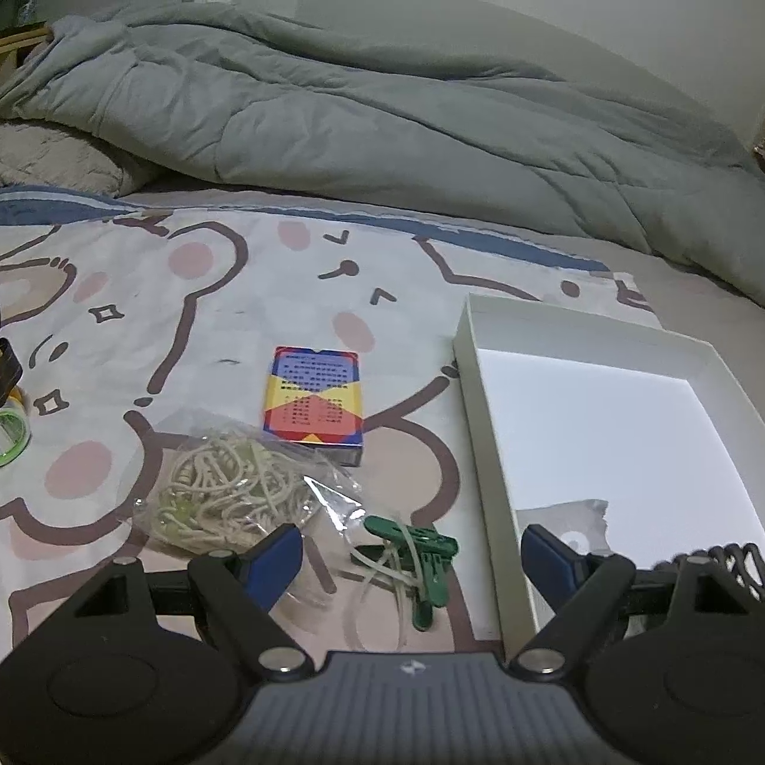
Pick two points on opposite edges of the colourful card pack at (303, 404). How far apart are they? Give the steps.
Actual size ≈ 5.9 cm
Edge pixels: (265, 401), (360, 410)
Size in the image = sqrt((360 - 265)^2 + (410 - 401)^2) = 95 px
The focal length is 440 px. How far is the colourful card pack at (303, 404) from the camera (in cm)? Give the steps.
Depth = focal length * actual size / size in the image = 440 * 5.9 / 95 = 27.3 cm
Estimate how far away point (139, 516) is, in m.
0.201
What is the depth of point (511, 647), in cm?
19.1
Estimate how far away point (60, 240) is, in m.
0.333
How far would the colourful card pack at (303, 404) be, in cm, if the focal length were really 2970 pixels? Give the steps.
Depth = focal length * actual size / size in the image = 2970 * 5.9 / 95 = 184.5 cm
